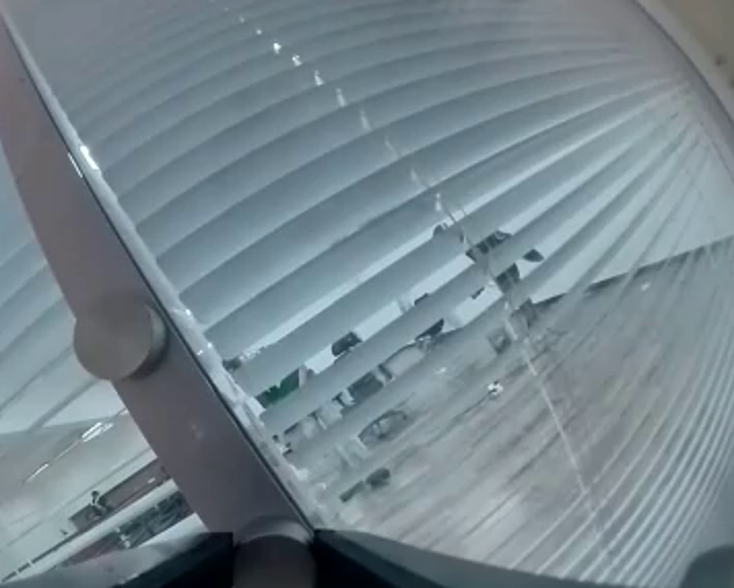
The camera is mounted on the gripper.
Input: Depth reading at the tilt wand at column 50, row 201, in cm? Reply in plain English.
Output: It's 9.8cm away.
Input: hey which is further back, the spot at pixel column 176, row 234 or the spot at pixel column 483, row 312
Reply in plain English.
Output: The spot at pixel column 483, row 312 is the more distant one.
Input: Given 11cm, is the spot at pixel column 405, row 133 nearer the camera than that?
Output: no
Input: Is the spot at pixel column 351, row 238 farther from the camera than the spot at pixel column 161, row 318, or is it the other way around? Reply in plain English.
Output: It would be the spot at pixel column 351, row 238.
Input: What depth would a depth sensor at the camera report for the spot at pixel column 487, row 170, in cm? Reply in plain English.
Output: The depth is 21.1cm.
